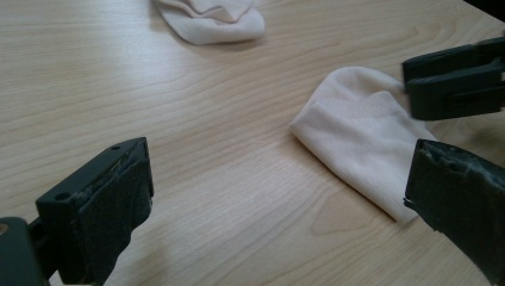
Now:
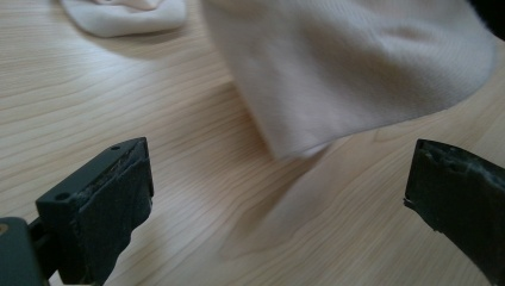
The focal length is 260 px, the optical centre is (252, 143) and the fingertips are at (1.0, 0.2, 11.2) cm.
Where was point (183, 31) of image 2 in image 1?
[262, 40]
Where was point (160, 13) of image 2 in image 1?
[245, 25]
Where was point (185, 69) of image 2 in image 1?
[264, 74]
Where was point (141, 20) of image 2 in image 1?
[230, 31]
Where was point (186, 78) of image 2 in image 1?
[266, 81]
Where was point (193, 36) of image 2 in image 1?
[269, 45]
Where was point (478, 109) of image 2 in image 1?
out of view
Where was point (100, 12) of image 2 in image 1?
[196, 24]
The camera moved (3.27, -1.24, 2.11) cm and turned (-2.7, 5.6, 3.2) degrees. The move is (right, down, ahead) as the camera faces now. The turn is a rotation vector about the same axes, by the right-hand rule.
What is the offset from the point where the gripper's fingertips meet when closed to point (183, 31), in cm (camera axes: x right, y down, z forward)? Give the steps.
Match in image 1: (262, 40)
Lens distortion: small
Corrected for the turn = (262, 40) rotated by (2.7, -5.6, -3.2) degrees = (230, 26)
Shift in x = 230 - 183 = 47 px
Pixels from centre = 230 - 252 = -22 px
Depth = (focal length * move right - pixels from centre * move ahead) / shift = (260 * 3.27 - (-22) * 2.11) / 47 = (850.2 - (-46.42)) / 47 = 896.62 / 47 = 19.1 cm
Right of the camera = (x - centre x) * depth / focal length = (183 - 252) * 19.1 / 260 = -5.1 cm
Down from the camera = (y - centre y) * depth / focal length = (31 - 143) * 19.1 / 260 = -8.2 cm
Offset = (right, down, depth) - fingertips = (-5.1, -8.2, 19.1) - (1.0, 0.2, 11.2) = (-6.1, -8.4, 7.9) cm
If I closed now, would that point be between the fingertips? no
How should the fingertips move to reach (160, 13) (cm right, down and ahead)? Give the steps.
Match in image 1: (245, 25)
Lens distortion: small
Corrected for the turn = (245, 25) rotated by (2.7, -5.6, -3.2) degrees = (212, 10)
Shift in x = 212 - 160 = 52 px
Pixels from centre = 212 - 252 = -40 px
Depth = (focal length * move right - pixels from centre * move ahead) / shift = (260 * 3.27 - (-40) * 2.11) / 52 = (850.2 - (-84.4)) / 52 = 934.6 / 52 = 18.0 cm
Right of the camera: about -6.5 cm
Down from the camera: about -9.1 cm
Offset = (right, down, depth) - fingertips = (-6.5, -9.1, 18.0) - (1.0, 0.2, 11.2) = (-7.5, -9.3, 6.8) cm
If I closed now, would that point be between the fingertips? no
